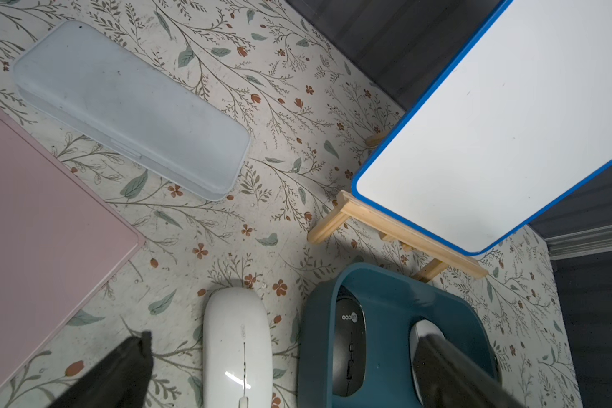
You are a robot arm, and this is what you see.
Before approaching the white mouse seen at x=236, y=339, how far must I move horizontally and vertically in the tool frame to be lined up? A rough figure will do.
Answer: left: 4 cm and down: 12 cm
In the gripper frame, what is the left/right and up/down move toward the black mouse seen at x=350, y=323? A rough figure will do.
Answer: right: 7 cm and down: 16 cm
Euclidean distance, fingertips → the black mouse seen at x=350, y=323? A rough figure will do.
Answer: 22 cm
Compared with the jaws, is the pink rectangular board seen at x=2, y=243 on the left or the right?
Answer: left
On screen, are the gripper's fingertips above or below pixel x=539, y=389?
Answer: above
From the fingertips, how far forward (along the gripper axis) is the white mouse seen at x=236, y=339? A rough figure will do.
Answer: 9 cm
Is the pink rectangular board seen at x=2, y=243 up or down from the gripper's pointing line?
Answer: down
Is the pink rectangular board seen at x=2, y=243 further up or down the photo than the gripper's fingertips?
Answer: up
